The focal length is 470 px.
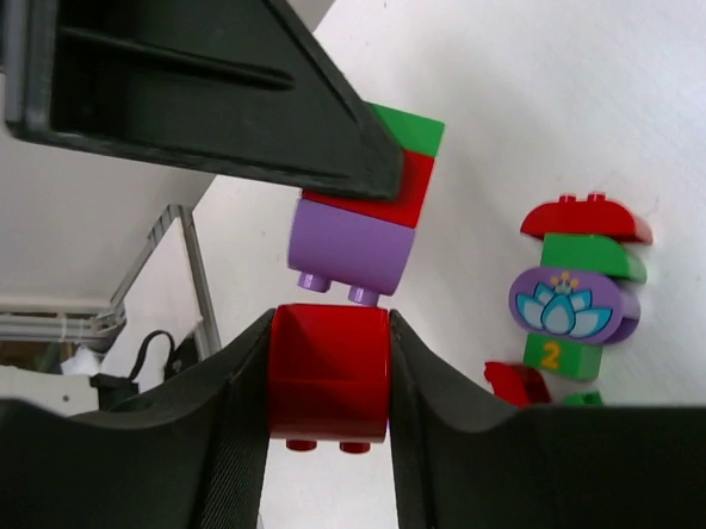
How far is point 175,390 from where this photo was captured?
8.4cm

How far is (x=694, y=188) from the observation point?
0.813ft

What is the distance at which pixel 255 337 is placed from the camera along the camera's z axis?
0.384 feet

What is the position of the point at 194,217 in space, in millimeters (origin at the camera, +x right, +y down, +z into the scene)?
(-232, -69, 685)

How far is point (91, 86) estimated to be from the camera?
105 mm

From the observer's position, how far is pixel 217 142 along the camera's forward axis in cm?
11.1

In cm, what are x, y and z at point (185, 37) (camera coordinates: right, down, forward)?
(-3.9, -5.2, 10.7)

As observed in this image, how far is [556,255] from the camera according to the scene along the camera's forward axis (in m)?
0.27

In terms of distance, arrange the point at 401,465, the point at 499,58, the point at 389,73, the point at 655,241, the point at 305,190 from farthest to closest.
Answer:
the point at 389,73 → the point at 499,58 → the point at 655,241 → the point at 305,190 → the point at 401,465

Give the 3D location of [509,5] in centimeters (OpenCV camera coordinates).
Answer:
(11.8, -19.5, 34.9)

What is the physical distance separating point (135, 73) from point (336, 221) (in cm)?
5.9

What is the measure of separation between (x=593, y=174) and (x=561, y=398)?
0.14m

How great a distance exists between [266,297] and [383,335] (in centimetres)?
40.9

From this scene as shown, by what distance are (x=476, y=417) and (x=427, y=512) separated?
16 mm

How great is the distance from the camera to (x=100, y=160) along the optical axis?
2.084ft

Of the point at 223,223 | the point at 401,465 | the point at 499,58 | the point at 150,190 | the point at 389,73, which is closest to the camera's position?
the point at 401,465

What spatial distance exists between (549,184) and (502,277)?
0.07m

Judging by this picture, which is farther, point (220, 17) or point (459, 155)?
point (459, 155)

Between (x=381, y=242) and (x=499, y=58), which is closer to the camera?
(x=381, y=242)

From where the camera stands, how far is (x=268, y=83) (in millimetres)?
109

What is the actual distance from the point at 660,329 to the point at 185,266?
57.9 cm

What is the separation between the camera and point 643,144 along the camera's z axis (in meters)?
0.27

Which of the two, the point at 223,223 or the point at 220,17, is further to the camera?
the point at 223,223
